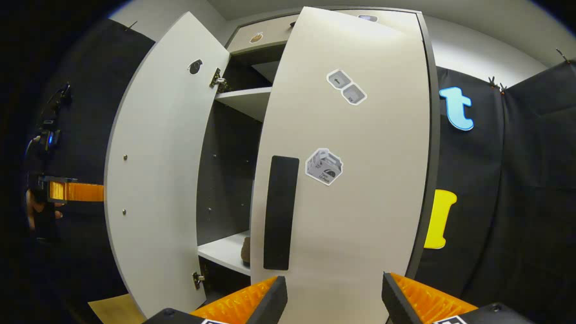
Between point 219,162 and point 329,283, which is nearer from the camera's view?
point 329,283

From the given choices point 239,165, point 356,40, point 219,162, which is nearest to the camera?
point 356,40

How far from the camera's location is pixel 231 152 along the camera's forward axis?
0.63 m

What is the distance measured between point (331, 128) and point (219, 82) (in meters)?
0.37

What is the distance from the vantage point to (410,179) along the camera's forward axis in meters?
0.30

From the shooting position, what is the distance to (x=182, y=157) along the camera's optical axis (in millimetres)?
446

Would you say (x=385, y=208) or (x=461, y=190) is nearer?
(x=385, y=208)

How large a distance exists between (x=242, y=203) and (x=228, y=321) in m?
0.65

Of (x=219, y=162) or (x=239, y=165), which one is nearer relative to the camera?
(x=219, y=162)

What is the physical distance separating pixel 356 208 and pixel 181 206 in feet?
1.30

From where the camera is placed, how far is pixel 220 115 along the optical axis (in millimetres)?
568

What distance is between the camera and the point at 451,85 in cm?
78.7

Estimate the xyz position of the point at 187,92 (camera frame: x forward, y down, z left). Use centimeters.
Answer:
(43.1, -19.3, 25.0)

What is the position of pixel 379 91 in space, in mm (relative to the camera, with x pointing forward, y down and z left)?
(327, -150, -157)

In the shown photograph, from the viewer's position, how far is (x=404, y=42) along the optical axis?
1.064 feet

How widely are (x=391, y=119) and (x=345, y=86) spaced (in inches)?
4.21

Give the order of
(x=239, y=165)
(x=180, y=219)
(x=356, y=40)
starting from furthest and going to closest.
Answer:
1. (x=239, y=165)
2. (x=180, y=219)
3. (x=356, y=40)

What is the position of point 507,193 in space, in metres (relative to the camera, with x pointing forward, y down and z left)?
(0.569, 0.133, -1.071)

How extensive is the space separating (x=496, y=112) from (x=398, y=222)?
1078 millimetres

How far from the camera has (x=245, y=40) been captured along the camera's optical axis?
1.694ft

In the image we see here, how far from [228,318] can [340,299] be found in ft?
1.10

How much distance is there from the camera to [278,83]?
0.37 metres

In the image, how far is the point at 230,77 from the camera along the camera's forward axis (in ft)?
1.84
